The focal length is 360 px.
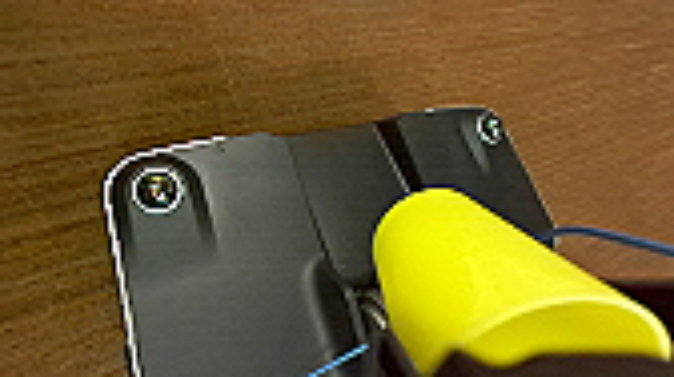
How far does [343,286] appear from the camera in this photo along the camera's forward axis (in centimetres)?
42.2

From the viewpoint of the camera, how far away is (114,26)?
745 mm

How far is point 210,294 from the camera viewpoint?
0.413m

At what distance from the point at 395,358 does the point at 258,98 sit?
2.537 ft

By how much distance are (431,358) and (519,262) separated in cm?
5.0

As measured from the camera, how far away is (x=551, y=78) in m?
1.118

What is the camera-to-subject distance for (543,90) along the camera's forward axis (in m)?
1.097

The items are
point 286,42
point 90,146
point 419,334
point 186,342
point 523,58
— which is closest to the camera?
point 419,334

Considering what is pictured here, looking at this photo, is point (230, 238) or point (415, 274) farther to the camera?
point (230, 238)

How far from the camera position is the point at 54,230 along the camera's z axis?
62.3 cm

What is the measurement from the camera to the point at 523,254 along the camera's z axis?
146 mm

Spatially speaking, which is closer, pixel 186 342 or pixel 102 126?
pixel 186 342

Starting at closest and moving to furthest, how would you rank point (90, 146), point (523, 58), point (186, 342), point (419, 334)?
point (419, 334)
point (186, 342)
point (90, 146)
point (523, 58)

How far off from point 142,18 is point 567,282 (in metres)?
0.896

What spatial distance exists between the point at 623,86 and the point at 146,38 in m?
1.456

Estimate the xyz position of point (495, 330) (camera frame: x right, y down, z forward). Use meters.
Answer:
(0.067, 0.060, 0.153)

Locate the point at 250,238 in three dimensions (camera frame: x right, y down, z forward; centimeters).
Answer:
(-10.6, 6.2, 44.4)

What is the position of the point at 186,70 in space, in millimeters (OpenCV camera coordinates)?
(-323, -254, 779)

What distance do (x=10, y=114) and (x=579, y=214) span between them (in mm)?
1369

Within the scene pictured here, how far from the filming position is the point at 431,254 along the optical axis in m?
0.154

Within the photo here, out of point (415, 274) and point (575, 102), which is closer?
point (415, 274)

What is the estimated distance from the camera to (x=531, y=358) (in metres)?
0.085

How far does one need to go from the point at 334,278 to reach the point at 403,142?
0.261 meters
